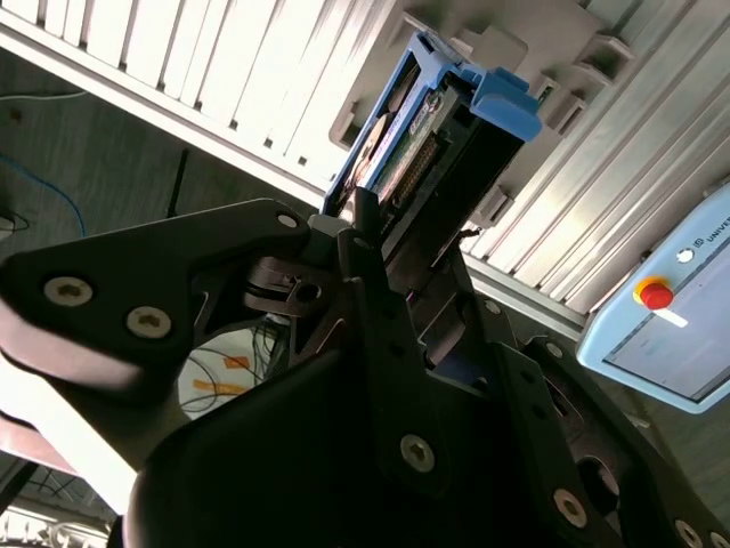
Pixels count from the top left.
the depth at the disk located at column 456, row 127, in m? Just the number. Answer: 0.131
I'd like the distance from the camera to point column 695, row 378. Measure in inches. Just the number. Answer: 22.5
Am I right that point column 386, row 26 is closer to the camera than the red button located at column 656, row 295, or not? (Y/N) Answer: Y
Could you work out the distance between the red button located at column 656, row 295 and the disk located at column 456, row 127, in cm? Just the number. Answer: 45.2
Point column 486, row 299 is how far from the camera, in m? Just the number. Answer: 0.129
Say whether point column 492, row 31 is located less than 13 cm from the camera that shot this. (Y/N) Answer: N
